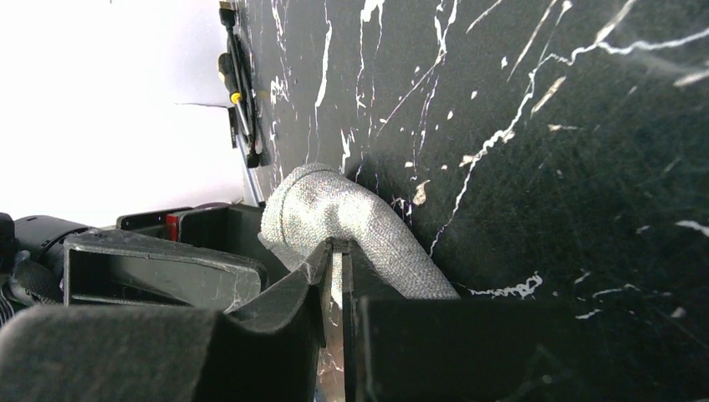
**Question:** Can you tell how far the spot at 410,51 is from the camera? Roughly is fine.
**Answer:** About 11cm.

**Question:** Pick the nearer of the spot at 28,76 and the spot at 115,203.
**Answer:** The spot at 28,76.

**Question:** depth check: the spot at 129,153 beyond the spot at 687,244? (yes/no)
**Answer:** Yes.

